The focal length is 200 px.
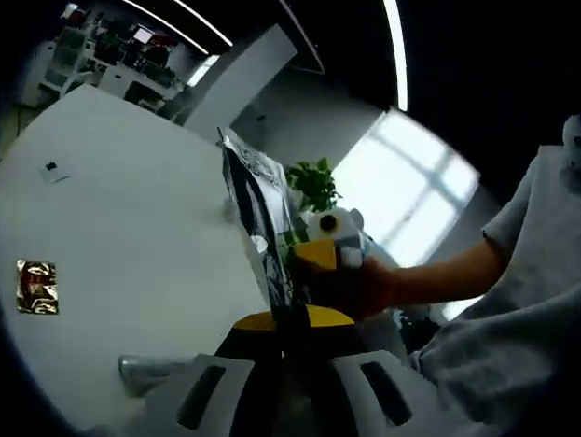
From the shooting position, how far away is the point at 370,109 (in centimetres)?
250.4

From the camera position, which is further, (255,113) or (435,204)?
(255,113)

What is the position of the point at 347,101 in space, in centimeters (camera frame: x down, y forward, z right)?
(-186.8, 266.7, 90.5)

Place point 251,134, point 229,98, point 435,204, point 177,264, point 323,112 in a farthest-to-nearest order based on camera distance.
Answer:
point 251,134 → point 323,112 → point 229,98 → point 435,204 → point 177,264

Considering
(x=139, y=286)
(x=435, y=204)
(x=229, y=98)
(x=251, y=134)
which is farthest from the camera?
(x=251, y=134)

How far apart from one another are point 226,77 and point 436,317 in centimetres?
424.6

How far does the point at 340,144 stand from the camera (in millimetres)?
2639

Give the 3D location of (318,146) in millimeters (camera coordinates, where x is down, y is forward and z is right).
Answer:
(-1068, 2770, 412)

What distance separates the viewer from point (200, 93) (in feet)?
7.37

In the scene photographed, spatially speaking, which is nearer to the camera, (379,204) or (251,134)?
(379,204)

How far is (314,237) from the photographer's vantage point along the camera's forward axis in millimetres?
264

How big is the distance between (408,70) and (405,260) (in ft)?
7.30

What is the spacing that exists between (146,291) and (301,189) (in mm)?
1087

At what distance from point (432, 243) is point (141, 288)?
2.68 metres

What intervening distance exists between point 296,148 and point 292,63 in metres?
2.06

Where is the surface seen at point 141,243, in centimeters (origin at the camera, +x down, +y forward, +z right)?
(3.8, 23.4, -22.5)

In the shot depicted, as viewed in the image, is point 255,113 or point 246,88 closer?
point 246,88

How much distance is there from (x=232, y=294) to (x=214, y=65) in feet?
11.06

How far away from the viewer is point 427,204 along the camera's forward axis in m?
2.08

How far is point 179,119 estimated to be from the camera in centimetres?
235.6

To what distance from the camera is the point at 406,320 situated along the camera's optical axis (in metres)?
1.28

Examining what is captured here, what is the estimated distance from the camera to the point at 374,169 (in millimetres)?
2418

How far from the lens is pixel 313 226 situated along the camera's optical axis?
0.886ft
